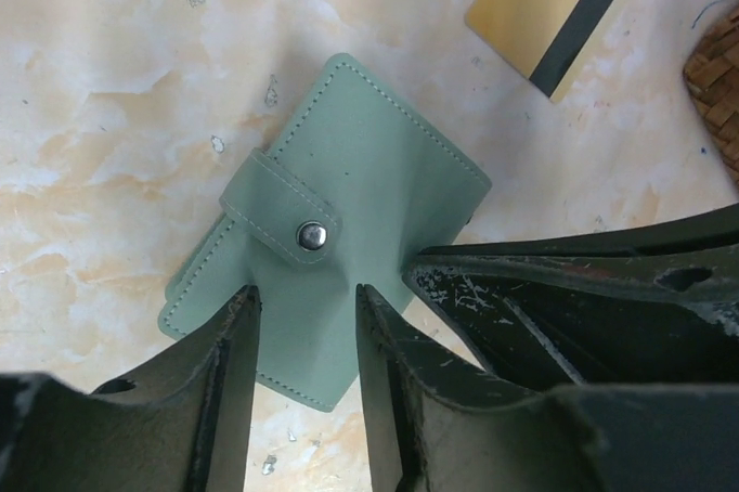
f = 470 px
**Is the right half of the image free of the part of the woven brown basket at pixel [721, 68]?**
no

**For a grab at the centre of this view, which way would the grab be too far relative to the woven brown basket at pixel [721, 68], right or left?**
left

